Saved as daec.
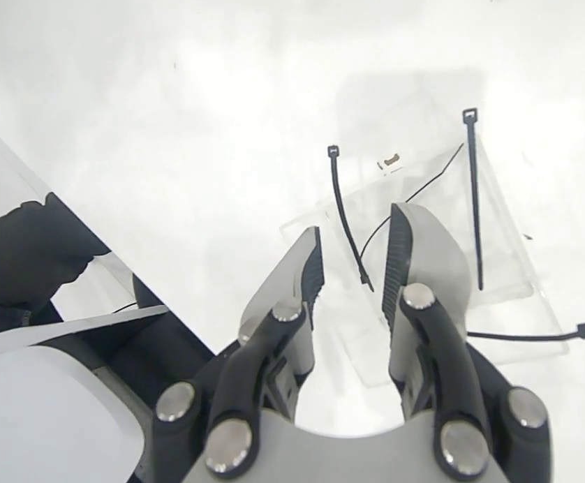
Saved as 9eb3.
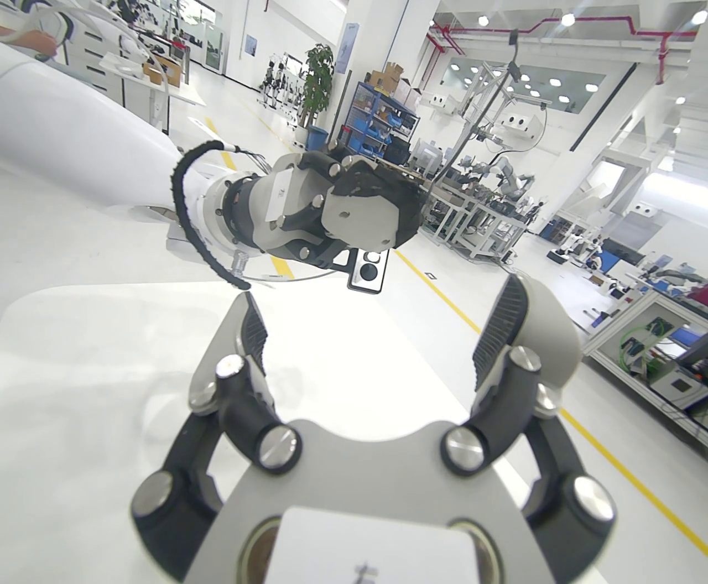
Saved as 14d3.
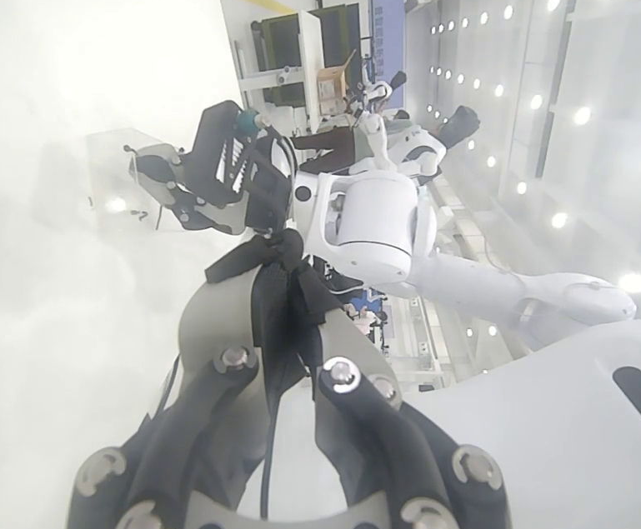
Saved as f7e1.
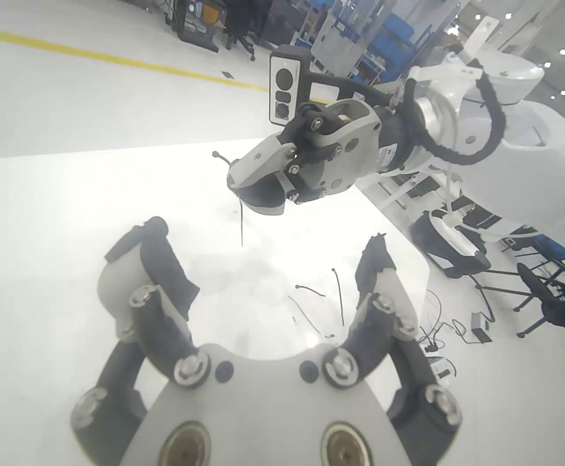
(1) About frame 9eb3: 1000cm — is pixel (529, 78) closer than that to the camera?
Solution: yep
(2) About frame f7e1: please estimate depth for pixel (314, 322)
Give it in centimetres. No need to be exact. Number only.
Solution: 31
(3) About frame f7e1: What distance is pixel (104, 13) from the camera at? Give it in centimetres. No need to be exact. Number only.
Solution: 177
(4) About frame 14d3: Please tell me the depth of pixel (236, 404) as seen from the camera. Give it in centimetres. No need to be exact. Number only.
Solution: 8
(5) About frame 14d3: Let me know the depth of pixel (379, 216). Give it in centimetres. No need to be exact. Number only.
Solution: 36
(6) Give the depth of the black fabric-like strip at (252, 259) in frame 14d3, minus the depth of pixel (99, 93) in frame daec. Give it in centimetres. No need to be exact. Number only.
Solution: -10
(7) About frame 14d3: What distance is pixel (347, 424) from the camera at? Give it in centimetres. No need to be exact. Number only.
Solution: 8
